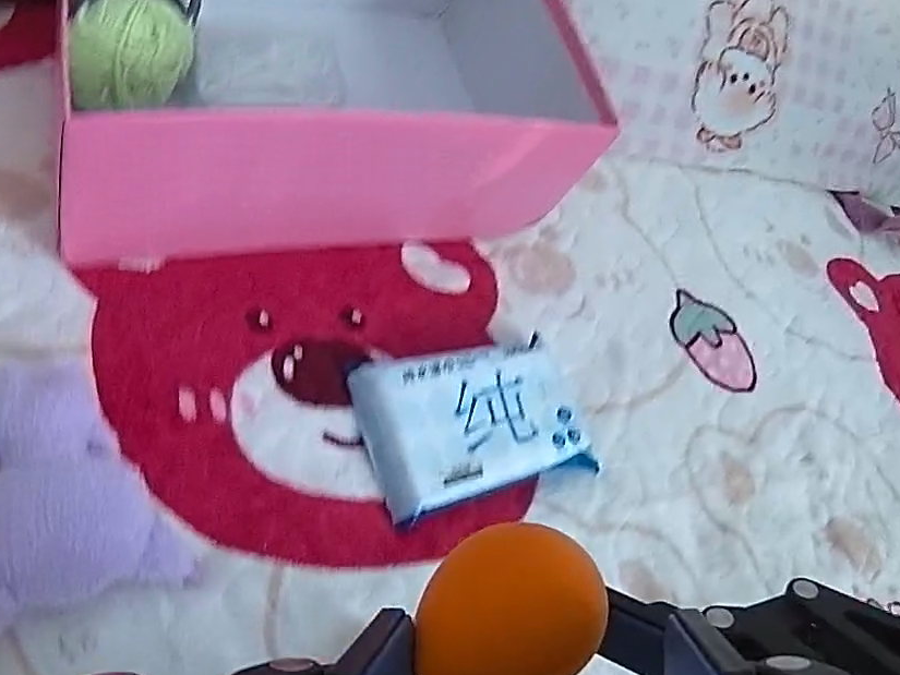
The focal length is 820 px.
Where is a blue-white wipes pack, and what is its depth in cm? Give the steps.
Location: (469, 431)
Endpoints: (449, 354), (491, 491)
Size in pixels = sqrt((491 - 449)**2 + (491 - 354)**2) = 143 px
True size ~ 7.4 cm
Depth = focal length * true size / size in pixels = 820 * 7.4 / 143 = 42.4 cm
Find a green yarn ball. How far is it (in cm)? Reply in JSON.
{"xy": [131, 33], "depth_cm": 33.8}
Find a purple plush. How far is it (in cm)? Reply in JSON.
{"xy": [60, 507], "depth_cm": 27.5}
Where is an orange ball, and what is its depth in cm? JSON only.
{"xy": [507, 616], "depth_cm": 15.0}
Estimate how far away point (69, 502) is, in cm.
27.8
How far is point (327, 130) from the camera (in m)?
0.33
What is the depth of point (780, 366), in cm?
57.6
